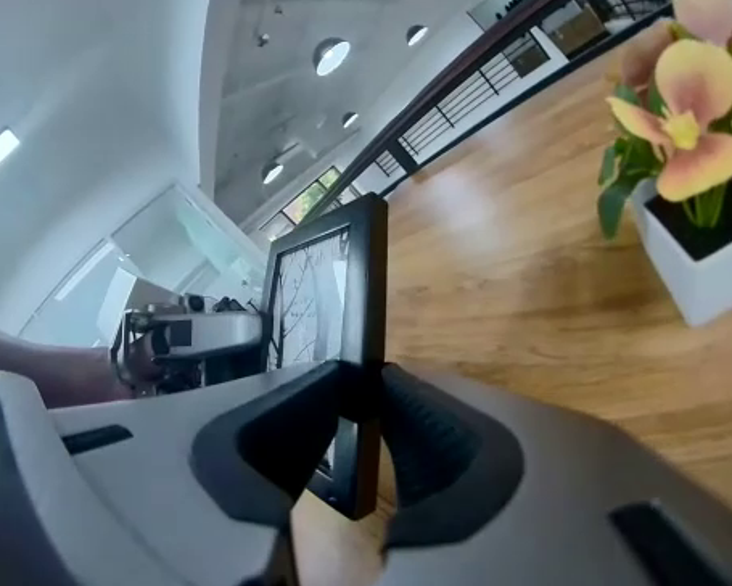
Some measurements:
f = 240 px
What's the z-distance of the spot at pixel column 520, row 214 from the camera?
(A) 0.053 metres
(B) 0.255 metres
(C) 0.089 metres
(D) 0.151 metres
(B)
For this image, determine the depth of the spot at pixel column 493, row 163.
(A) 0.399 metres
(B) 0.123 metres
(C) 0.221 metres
(A)
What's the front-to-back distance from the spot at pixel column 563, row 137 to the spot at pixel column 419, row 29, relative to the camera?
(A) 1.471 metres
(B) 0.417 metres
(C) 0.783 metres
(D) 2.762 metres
(D)
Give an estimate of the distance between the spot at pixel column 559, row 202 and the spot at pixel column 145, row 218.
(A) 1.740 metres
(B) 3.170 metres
(B)
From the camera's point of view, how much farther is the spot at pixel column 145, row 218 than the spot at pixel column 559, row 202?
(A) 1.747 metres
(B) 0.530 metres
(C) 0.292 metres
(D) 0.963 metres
(A)
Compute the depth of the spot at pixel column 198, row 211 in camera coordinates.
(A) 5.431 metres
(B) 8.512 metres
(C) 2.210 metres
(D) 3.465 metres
(C)
